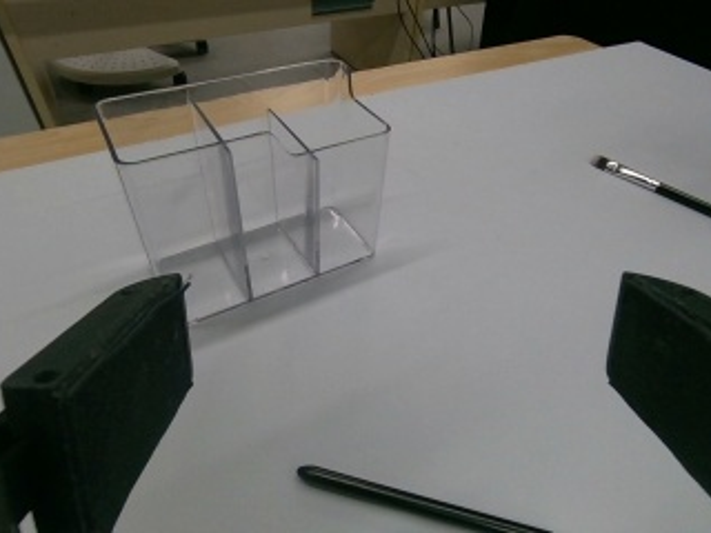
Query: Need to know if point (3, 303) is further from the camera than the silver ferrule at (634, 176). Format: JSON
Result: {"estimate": false}
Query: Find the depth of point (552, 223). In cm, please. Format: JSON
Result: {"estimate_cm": 33.3}
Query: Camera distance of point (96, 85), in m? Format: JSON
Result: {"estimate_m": 1.749}
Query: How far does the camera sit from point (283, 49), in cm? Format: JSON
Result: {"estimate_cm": 210.5}
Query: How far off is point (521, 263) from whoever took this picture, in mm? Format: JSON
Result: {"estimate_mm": 301}
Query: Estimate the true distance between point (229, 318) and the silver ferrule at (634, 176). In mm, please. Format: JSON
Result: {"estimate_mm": 327}
